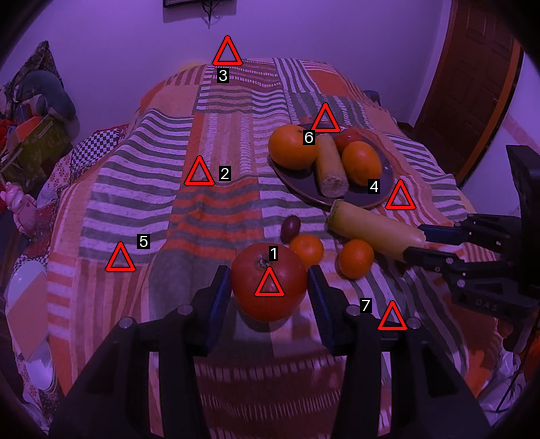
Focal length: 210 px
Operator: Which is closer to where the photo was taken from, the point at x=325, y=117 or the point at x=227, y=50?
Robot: the point at x=325, y=117
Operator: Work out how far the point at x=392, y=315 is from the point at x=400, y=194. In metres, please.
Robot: 0.18 m
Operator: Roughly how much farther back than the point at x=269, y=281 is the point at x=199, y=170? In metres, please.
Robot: 0.17 m
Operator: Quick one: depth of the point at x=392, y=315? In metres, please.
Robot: 0.16 m
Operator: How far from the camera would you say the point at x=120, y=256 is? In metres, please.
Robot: 0.18 m
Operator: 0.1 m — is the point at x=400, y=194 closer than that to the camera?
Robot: no
